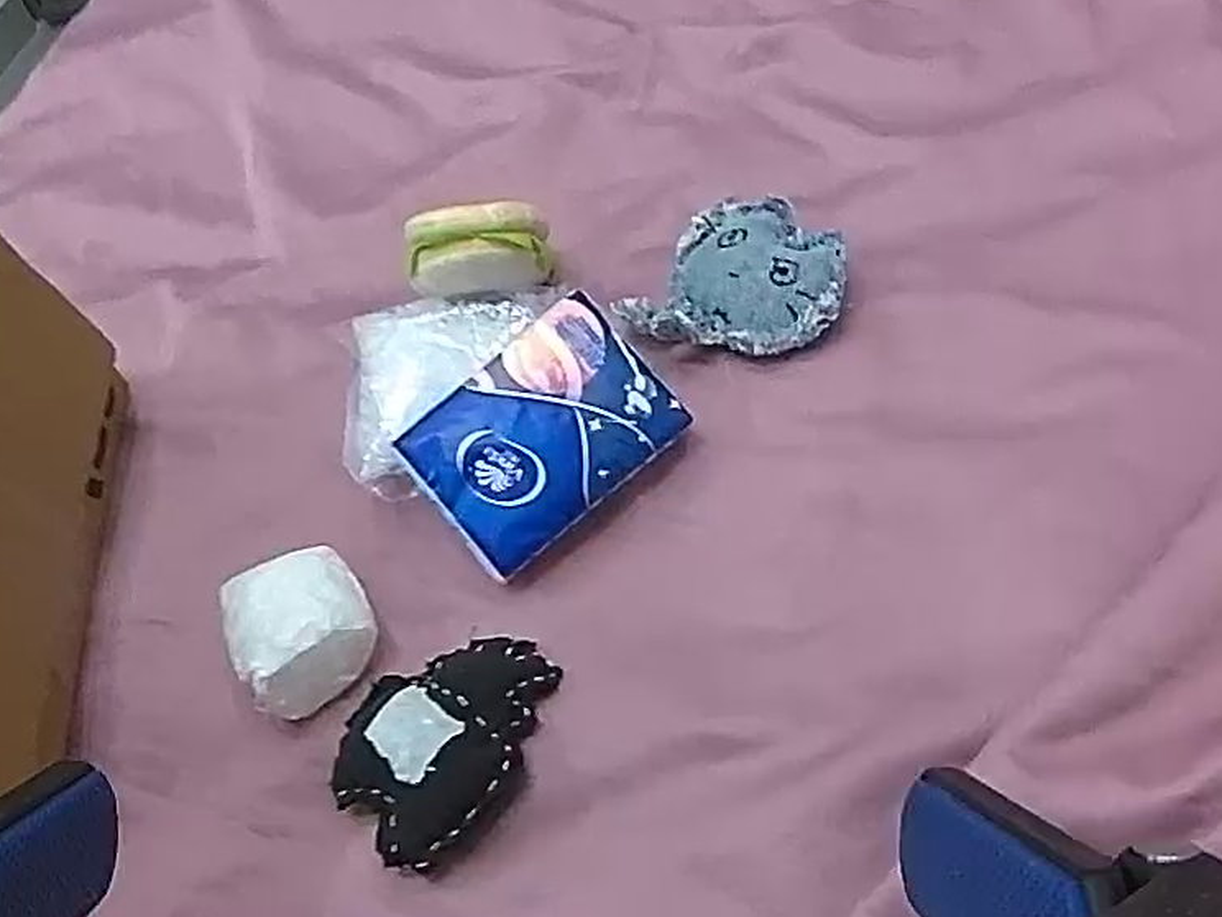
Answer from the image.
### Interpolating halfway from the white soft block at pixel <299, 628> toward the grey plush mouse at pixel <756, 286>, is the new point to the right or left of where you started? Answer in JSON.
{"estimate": "right"}

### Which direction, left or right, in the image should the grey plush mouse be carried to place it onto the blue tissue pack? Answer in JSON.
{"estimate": "left"}

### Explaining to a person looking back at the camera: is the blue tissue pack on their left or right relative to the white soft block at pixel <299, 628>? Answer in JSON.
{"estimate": "left"}

